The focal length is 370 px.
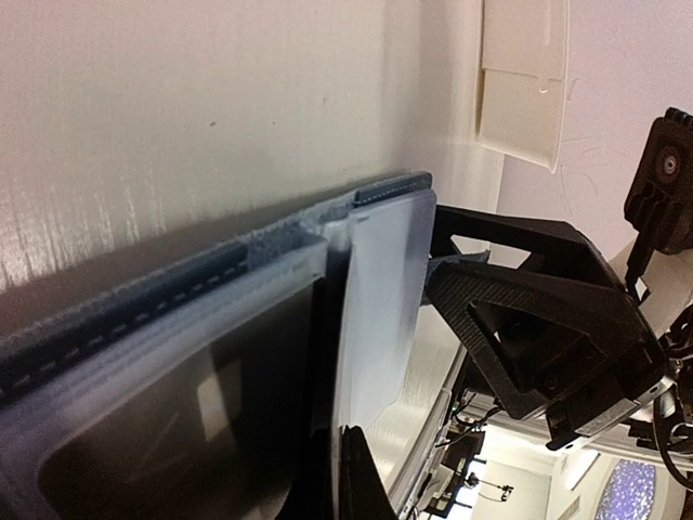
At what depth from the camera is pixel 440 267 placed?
122 millimetres

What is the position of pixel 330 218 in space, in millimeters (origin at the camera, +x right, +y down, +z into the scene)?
(-1, -8, 79)

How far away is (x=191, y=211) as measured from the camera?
0.050 metres

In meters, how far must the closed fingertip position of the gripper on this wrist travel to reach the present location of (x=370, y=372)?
0.031

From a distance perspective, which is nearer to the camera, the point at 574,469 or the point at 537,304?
the point at 537,304

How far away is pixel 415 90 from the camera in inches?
4.68

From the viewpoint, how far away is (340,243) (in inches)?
3.18

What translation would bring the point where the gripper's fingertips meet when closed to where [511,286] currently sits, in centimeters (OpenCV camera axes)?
(5.8, -4.2, 2.0)

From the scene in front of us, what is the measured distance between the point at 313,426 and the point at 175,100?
0.080 metres

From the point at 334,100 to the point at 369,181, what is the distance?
3.0 centimetres

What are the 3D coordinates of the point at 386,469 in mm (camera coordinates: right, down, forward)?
(39, 171, 257)

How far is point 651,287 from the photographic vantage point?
0.410 ft

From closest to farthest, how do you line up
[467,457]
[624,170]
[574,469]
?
1. [624,170]
2. [467,457]
3. [574,469]

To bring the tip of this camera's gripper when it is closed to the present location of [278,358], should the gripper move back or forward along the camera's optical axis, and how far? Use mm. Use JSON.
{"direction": "back", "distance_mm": 19}

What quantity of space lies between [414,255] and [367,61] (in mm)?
64

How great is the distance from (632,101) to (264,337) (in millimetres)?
720

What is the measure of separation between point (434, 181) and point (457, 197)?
0.072m

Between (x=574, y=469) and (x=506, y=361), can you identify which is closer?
(x=506, y=361)

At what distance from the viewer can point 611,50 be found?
452 millimetres

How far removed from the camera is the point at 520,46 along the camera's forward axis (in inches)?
8.32

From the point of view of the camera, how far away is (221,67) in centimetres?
4.7

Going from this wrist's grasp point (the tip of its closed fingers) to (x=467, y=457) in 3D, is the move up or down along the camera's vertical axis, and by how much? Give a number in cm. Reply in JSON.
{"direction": "down", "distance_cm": 103.5}

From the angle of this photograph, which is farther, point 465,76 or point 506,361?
point 465,76

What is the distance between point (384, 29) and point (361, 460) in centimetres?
10.9

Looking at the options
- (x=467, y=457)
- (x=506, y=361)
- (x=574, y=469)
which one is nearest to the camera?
(x=506, y=361)

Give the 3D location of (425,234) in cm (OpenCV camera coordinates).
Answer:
(3.1, -0.7, 12.6)

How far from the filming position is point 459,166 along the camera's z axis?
0.215 metres
